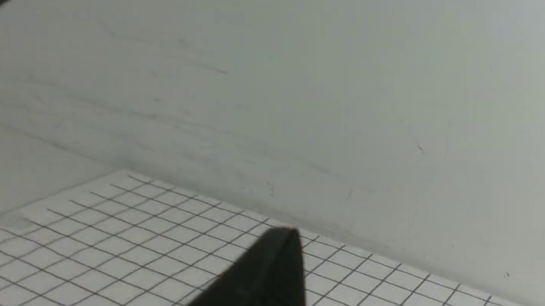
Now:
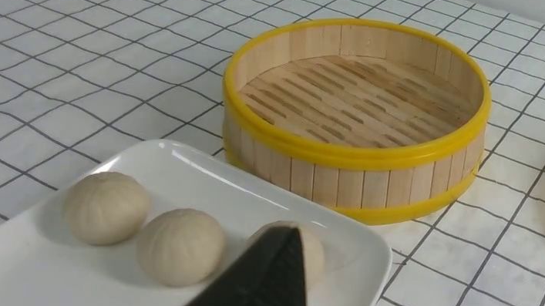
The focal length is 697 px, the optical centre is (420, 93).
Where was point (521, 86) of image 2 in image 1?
out of view
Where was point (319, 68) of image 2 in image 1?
out of view
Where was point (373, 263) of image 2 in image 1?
out of view
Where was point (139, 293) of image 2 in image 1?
out of view
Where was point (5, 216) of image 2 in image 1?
out of view
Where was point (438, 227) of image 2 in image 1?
out of view
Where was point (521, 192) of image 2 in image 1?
out of view
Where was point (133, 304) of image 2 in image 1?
out of view
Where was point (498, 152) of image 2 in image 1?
out of view
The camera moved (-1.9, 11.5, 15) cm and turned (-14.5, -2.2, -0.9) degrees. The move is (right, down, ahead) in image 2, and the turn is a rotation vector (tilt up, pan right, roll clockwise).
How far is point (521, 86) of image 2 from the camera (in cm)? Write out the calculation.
In image 1: out of view, so can't triangulate
Depth by eye ≈ 72.0 cm
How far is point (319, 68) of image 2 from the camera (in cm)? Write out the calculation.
In image 1: out of view, so can't triangulate
Depth by eye ≈ 66.0 cm
